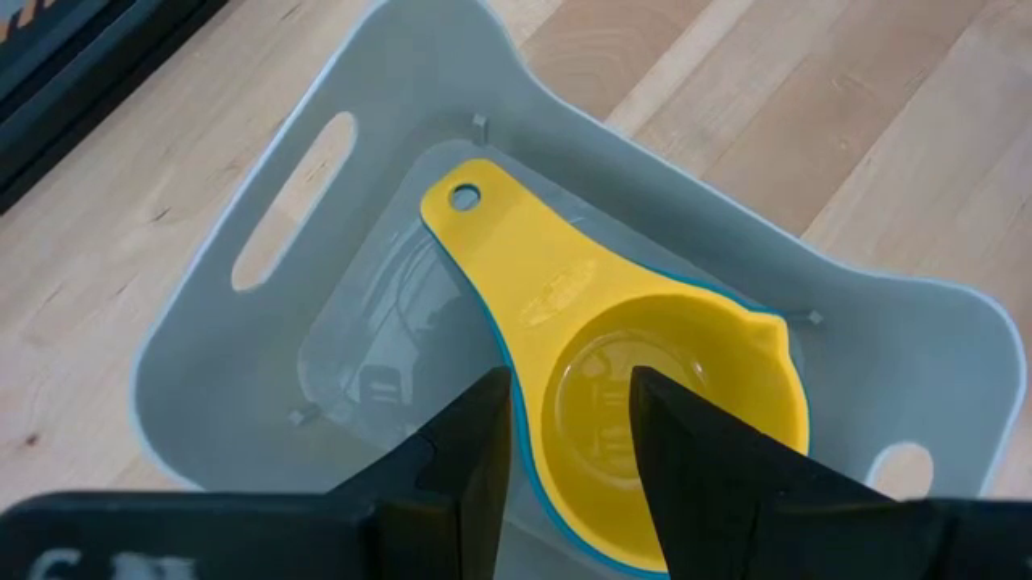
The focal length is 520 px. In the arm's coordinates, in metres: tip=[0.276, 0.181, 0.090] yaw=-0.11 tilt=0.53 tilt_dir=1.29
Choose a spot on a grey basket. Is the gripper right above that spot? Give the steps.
Grey basket: pixel (357, 337)
Where the gripper would land: (543, 386)
Gap right in the picture ~ -0.063 m
Gap up in the picture ~ 0.018 m
Picture right, in the arm's axes = (cos(yaw), sin(yaw)) = (cos(-0.11), sin(-0.11)) = (0.994, -0.110)
Picture up, in the arm's axes = (-sin(yaw), cos(yaw)) = (0.110, 0.994)
Move = gap right * picture right + gap up * picture up = -0.063 * (0.994, -0.110) + 0.018 * (0.110, 0.994) = (-0.061, 0.025) m
Target = tip + move = (0.276, 0.181) + (-0.061, 0.025) = (0.215, 0.206) m
Length of the move = sqrt((-0.061)**2 + 0.025**2) = 0.066 m
Lined up (within 0.02 m)? 0.066 >= 0.02, so no
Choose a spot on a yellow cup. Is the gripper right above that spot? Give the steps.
Yellow cup: pixel (592, 316)
Where the gripper would land: (543, 386)
Gap right in the picture ~ 0.014 m
Gap up in the picture ~ 0.020 m
Picture right, in the arm's axes = (cos(yaw), sin(yaw)) = (cos(-0.11), sin(-0.11)) = (0.994, -0.110)
Picture up, in the arm's axes = (-sin(yaw), cos(yaw)) = (0.110, 0.994)
Move = gap right * picture right + gap up * picture up = 0.014 * (0.994, -0.110) + 0.020 * (0.110, 0.994) = (0.016, 0.018) m
Target = tip + move = (0.276, 0.181) + (0.016, 0.018) = (0.292, 0.199) m
Length of the move = sqrt(0.016**2 + 0.018**2) = 0.024 m
Lined up (within 0.02 m)? 0.024 >= 0.02, so no
